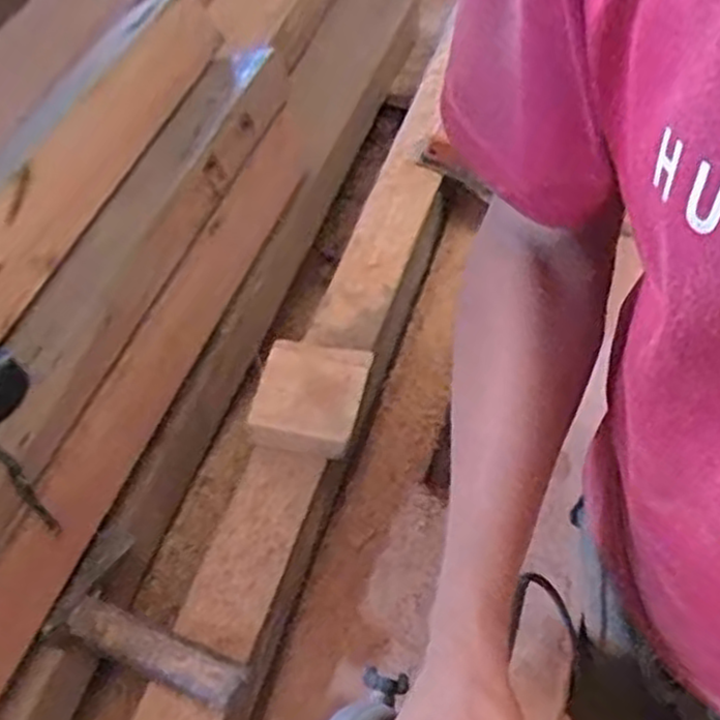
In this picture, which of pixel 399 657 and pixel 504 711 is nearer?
pixel 504 711

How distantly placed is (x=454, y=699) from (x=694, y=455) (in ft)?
0.579

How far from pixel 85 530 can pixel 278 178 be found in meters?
0.508

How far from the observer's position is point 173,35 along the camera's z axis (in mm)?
1011

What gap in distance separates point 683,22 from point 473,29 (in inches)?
6.71

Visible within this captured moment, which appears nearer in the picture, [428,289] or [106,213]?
[106,213]

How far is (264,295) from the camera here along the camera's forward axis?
3.327 feet

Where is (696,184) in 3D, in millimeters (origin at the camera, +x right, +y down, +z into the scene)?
(97, -49, 231)

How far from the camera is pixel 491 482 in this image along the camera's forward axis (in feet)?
1.366

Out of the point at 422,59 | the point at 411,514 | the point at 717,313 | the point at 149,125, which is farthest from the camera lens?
the point at 422,59

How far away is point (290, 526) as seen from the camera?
727 millimetres

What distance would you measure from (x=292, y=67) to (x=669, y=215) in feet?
3.662

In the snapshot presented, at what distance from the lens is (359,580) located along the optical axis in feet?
2.529

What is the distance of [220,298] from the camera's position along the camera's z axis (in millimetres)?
905

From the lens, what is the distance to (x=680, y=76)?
0.769 feet

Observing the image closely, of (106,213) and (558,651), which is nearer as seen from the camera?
(558,651)

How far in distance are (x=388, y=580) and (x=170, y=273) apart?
0.376 metres

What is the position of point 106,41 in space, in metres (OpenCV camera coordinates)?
(-0.281, -0.347, 0.981)

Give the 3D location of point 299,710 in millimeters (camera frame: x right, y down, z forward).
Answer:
(-57, 328, 697)

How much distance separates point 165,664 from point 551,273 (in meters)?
0.433

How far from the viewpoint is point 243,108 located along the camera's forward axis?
95.9 centimetres

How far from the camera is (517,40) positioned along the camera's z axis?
35.8 cm

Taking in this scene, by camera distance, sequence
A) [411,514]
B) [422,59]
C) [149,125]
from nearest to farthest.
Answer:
1. [411,514]
2. [149,125]
3. [422,59]
